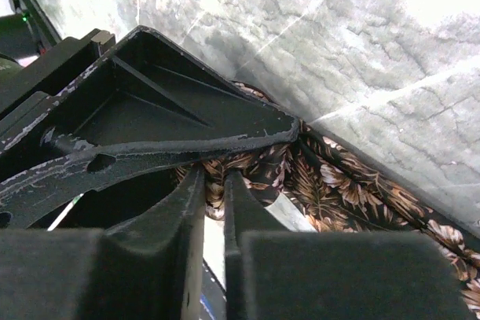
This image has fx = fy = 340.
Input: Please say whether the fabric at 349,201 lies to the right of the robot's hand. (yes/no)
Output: Yes.
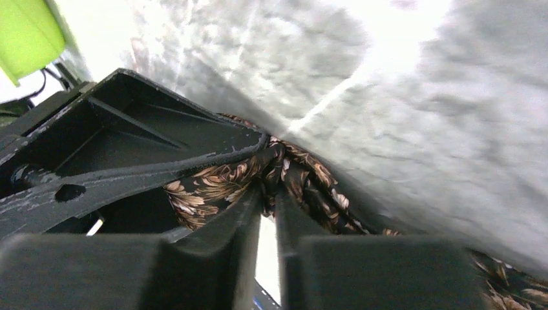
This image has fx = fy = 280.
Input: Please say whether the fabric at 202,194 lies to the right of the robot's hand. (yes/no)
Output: No.
